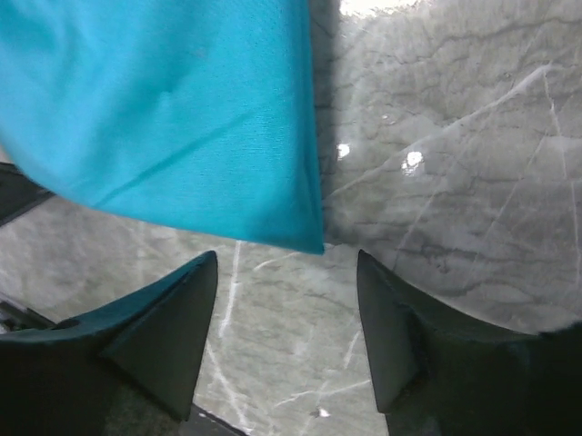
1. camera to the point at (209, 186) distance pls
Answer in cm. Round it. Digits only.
16
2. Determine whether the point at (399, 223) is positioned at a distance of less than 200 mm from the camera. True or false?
True
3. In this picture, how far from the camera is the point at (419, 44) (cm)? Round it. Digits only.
11
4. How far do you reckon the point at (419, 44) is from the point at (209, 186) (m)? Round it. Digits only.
0.10
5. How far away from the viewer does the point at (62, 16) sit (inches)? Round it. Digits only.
6
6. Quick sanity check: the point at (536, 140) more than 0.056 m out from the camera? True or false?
True
